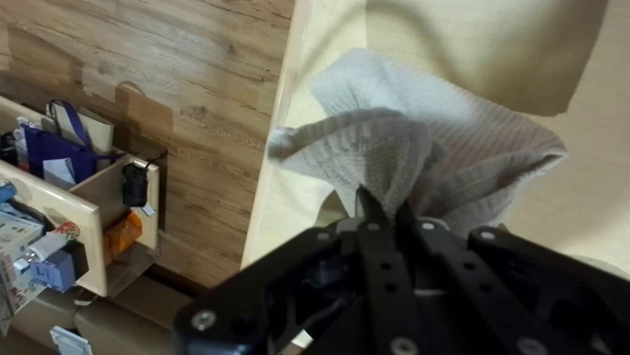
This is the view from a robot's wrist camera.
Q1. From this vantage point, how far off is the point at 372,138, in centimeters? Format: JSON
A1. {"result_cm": 16.9}

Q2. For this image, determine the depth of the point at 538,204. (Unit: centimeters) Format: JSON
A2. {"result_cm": 41.5}

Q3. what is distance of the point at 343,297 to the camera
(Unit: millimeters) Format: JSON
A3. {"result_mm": 125}

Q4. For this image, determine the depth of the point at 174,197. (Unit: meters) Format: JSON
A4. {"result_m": 1.730}

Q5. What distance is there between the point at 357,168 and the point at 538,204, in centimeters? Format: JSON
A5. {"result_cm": 34.3}

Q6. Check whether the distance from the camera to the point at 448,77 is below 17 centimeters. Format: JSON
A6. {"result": false}

